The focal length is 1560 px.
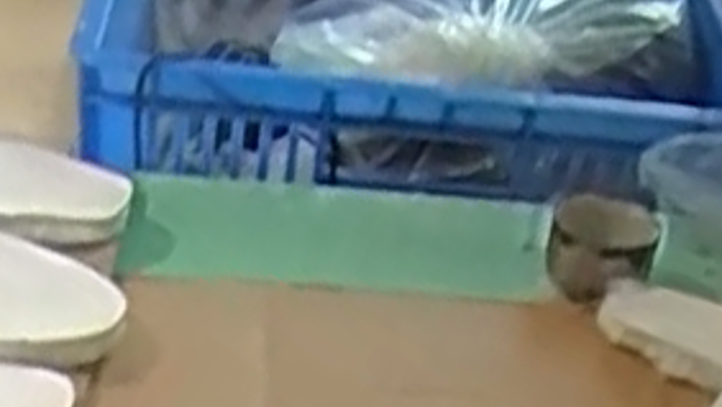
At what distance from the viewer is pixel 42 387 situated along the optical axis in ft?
2.46

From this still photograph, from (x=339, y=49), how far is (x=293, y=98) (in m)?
0.07

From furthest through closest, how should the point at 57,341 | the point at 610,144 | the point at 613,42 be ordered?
the point at 613,42
the point at 610,144
the point at 57,341

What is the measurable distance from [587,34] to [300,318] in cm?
37.5

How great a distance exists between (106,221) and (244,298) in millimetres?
94

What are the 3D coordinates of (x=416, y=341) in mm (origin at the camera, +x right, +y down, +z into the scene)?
(31, 78, 879)

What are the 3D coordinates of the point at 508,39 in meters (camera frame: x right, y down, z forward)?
(0.101, -0.112, 1.078)

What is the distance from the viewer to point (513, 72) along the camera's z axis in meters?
1.04

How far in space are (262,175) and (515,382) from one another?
0.892 feet

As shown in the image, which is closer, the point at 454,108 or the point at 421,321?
the point at 421,321

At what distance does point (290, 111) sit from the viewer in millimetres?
1018

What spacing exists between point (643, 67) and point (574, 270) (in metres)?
0.26

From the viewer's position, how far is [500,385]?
841 millimetres

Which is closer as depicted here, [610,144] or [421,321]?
[421,321]

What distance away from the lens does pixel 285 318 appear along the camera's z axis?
859 mm

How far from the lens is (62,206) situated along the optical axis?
89.3 centimetres

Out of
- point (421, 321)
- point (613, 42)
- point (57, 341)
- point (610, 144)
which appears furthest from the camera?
point (613, 42)

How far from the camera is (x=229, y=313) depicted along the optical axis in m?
0.85

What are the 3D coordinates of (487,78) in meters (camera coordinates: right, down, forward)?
(0.085, -0.084, 1.051)

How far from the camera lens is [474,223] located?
1.00 m

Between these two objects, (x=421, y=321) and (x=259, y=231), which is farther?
(x=259, y=231)

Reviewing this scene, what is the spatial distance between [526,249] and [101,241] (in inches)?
10.78

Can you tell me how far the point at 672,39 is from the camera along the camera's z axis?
1.13 metres
